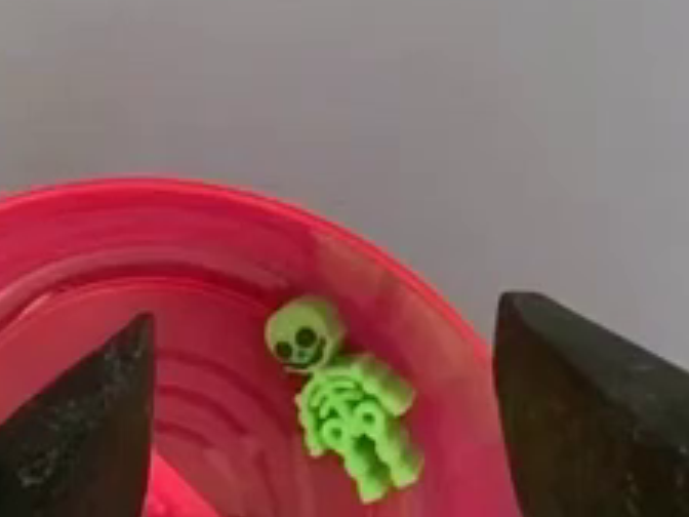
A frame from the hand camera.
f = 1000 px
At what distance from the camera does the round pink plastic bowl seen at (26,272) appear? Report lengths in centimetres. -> ~16.1 centimetres.
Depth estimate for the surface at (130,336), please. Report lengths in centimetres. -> ~9.3 centimetres.
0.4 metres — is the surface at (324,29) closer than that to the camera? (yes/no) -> Yes.
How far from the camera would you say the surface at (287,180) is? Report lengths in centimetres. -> ~17.7 centimetres.
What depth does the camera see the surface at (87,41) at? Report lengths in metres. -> ~0.169 metres.
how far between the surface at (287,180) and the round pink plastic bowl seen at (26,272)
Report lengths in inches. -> ~1.9 inches.
